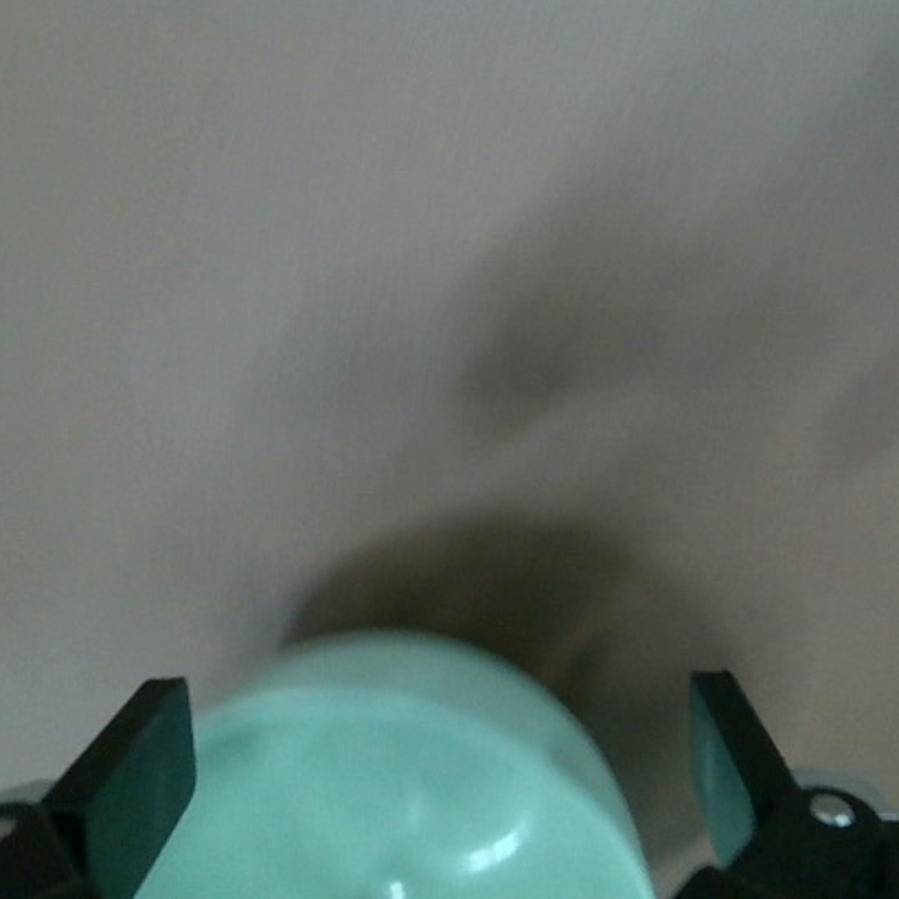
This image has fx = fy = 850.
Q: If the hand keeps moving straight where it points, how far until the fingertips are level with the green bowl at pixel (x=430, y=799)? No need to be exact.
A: 3in
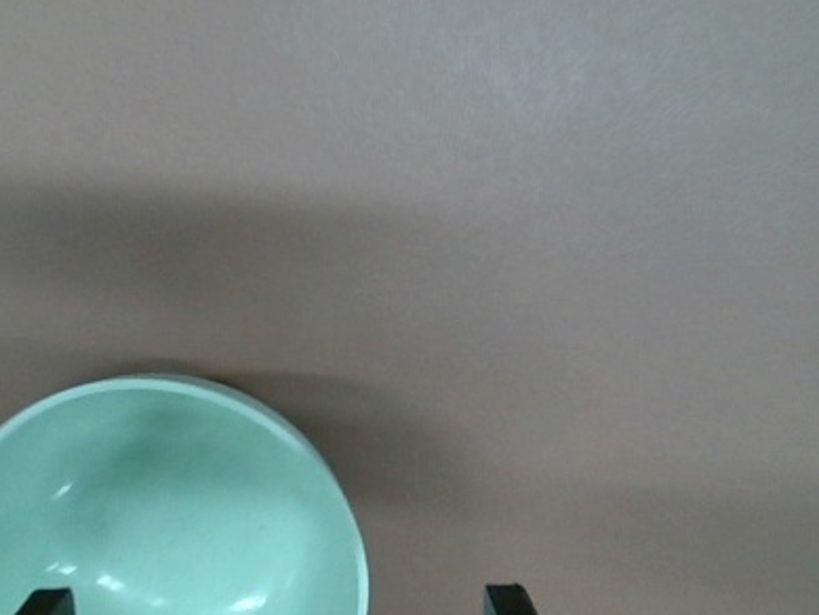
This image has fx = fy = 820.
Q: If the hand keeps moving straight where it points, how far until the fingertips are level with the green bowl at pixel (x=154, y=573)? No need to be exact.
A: 5in
